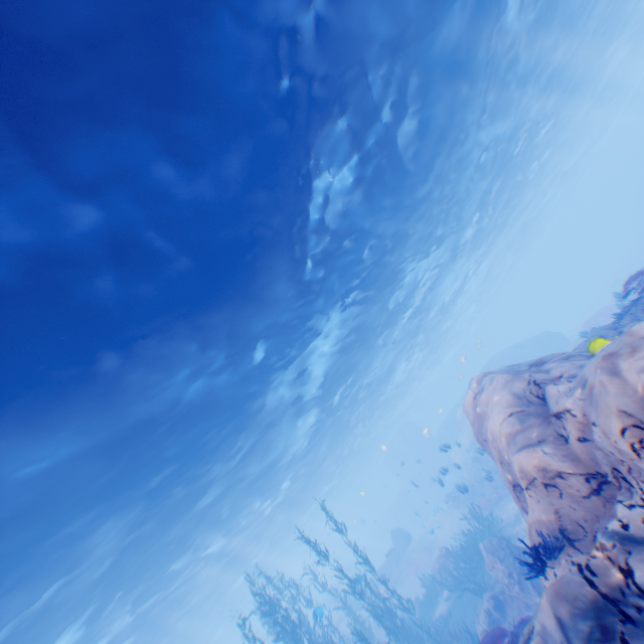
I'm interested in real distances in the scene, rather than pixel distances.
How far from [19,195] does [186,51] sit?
4009mm

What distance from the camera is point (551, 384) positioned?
582 cm

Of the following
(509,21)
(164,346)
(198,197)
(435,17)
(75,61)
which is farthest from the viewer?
(509,21)

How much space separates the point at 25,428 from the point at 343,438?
28.8 metres

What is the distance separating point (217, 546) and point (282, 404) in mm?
13654

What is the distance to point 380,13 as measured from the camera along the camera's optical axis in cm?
882

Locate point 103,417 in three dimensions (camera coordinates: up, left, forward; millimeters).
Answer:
(-2766, 6367, 9367)

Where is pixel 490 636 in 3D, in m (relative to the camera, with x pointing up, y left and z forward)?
(-7.05, -3.78, 7.22)

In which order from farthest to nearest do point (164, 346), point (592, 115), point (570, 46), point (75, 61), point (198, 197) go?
point (592, 115) > point (570, 46) > point (164, 346) > point (198, 197) > point (75, 61)

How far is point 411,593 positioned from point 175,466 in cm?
2280

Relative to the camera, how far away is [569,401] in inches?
198

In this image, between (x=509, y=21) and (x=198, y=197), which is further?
(x=509, y=21)

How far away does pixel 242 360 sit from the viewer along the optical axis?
12875mm

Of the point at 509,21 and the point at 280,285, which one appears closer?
the point at 280,285

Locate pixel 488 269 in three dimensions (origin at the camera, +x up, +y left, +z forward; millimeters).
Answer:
(6768, -21334, 41250)

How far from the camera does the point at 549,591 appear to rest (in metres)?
3.20

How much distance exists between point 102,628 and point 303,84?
25933 mm

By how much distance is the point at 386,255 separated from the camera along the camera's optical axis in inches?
681

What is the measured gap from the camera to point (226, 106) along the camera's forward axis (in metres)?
7.20

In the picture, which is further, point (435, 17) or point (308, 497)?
point (308, 497)

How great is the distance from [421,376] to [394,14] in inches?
1775

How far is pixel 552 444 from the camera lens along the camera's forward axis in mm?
5391

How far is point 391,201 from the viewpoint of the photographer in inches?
578
